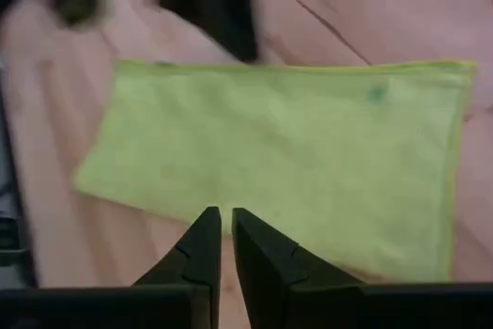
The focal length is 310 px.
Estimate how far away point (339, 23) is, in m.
0.249
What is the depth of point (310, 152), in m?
0.230
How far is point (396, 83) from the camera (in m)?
0.217
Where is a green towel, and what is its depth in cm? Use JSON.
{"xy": [316, 146], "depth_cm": 23.0}
